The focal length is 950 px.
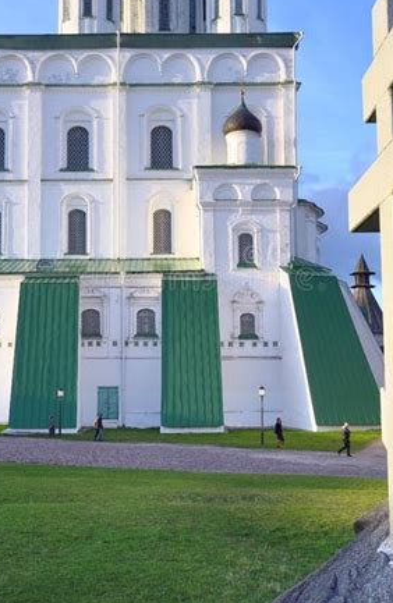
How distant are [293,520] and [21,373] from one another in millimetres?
19343

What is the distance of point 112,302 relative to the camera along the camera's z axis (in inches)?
1242

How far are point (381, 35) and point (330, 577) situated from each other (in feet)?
10.5

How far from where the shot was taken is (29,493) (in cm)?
1409

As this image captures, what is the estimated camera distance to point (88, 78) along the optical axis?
3459 cm

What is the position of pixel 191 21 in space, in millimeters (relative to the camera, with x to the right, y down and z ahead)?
(-202, -11589, 39071)

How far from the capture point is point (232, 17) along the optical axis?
36244mm

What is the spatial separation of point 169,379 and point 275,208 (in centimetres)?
677

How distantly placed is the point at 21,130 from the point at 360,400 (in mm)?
15600

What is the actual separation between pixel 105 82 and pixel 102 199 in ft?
14.2

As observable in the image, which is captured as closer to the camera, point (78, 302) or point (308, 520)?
point (308, 520)

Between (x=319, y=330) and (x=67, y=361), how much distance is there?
7916mm

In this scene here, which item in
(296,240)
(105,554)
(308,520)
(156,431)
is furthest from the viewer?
(296,240)

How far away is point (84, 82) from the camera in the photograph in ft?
113

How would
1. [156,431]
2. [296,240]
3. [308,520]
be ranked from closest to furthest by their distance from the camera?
[308,520] < [156,431] < [296,240]

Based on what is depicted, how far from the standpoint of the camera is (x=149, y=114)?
34687 millimetres

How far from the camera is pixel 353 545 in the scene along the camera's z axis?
557 cm

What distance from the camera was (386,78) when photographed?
559cm

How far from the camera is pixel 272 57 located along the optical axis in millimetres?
34931

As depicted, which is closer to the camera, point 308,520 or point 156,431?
point 308,520

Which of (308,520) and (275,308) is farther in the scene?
(275,308)

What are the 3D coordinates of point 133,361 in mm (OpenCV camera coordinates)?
(-2069, 1949, 31227)

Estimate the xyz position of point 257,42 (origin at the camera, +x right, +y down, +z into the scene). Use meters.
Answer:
(2.23, -9.54, 34.79)
